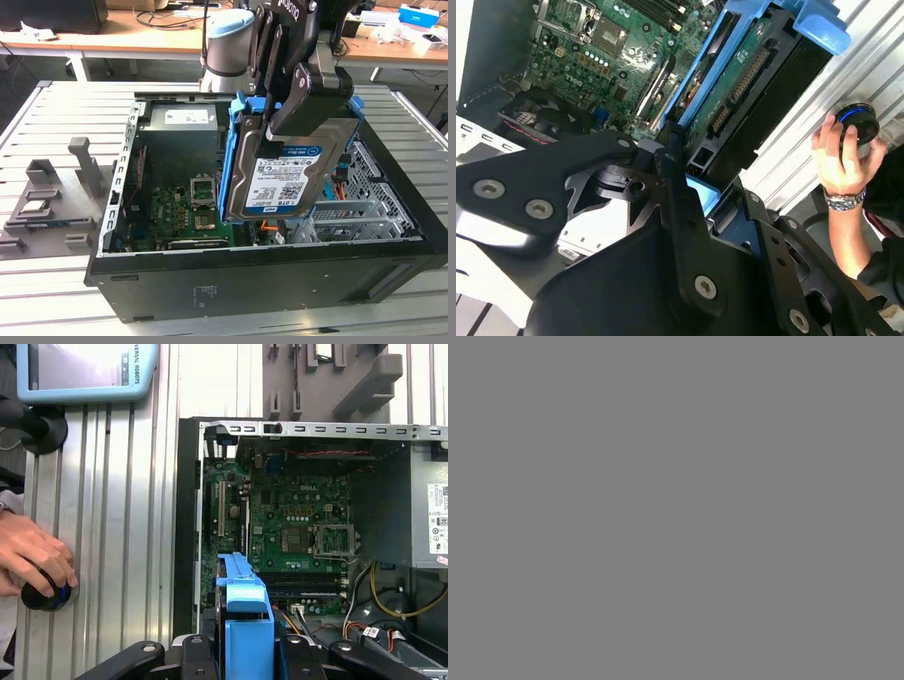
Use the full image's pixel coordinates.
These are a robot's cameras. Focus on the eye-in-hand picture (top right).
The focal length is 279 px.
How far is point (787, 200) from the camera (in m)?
0.56
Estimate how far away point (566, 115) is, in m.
0.37
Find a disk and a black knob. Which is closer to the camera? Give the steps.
Disk: at (750, 78), depth ≈ 11.2 cm
Black knob: at (858, 124), depth ≈ 41.0 cm
Comparison: 11.2 < 41.0
Closer: disk
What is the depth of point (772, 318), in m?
0.07
